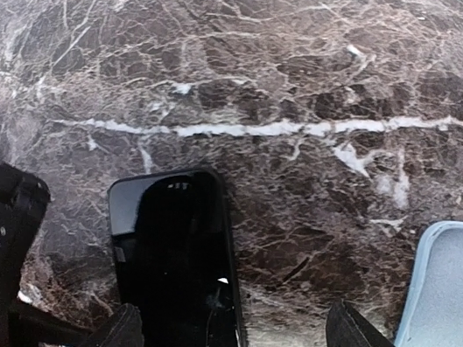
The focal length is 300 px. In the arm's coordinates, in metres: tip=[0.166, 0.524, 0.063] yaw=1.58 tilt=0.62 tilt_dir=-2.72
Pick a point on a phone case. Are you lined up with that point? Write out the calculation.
Phone case: pixel (461, 334)
Spot straight below the gripper: (263, 285)
Gap right in the image ≈ 0.107 m
Gap up in the image ≈ -0.032 m
Image right, in the arm's axes = (cos(yaw), sin(yaw)) = (cos(1.58), sin(1.58)) = (-0.009, 1.000)
Image up, in the arm's axes = (-sin(yaw), cos(yaw)) = (-1.000, -0.009)
Move = gap right × image right + gap up × image up = 0.107 × (-0.009, 1.000) + (-0.032) × (-1.000, -0.009) = (0.031, 0.107) m
New position = tip + move = (0.166, 0.524) + (0.031, 0.107) = (0.197, 0.631) m
Length of the move = √(0.031² + 0.107²) = 0.111 m
Lined up (within 0.02 m)? 0.111 ≥ 0.02, so no
